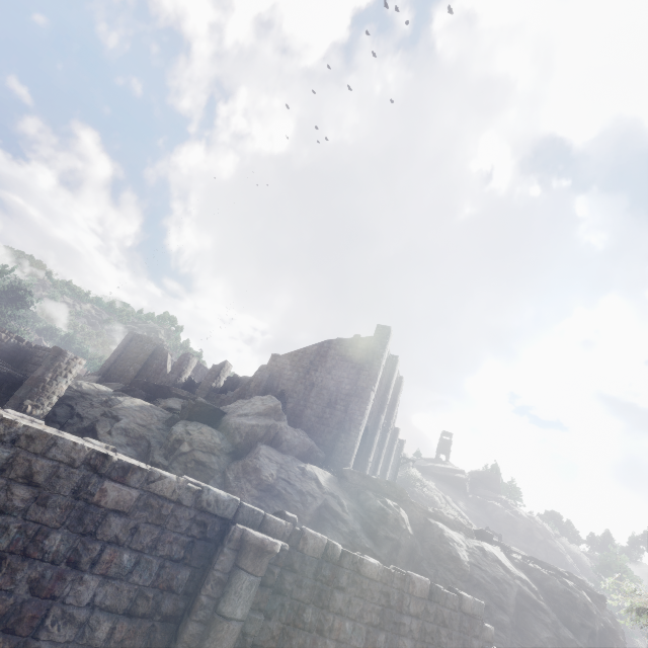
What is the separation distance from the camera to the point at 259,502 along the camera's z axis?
15.4m

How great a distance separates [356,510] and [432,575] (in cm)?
463

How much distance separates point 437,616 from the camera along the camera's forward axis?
8.41m

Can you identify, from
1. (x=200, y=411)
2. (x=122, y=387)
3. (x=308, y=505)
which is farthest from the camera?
(x=122, y=387)

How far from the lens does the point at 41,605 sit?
15.5 feet

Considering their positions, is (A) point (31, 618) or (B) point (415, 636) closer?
(A) point (31, 618)

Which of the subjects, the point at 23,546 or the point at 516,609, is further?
the point at 516,609

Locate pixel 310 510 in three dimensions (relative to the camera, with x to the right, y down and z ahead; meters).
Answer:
(-0.67, 9.15, 15.88)

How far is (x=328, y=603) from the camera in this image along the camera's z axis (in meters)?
7.02

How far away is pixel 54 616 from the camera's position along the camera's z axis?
4777 millimetres

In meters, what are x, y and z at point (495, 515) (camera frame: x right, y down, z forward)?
(33.19, 37.10, 62.66)

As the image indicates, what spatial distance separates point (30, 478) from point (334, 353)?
966 inches

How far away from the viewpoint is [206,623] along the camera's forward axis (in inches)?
215

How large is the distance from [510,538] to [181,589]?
7073 centimetres

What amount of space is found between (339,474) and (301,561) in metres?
13.7

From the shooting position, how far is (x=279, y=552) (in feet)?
20.8

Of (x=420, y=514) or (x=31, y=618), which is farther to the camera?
(x=420, y=514)

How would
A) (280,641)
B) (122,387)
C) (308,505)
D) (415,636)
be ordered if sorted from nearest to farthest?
(280,641)
(415,636)
(308,505)
(122,387)

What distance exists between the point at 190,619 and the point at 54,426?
64.0ft

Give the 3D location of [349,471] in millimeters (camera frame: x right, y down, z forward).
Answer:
(1538, 8774, 19297)

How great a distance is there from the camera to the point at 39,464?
5.05m

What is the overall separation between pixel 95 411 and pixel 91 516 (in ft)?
60.9

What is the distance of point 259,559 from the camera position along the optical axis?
19.2ft
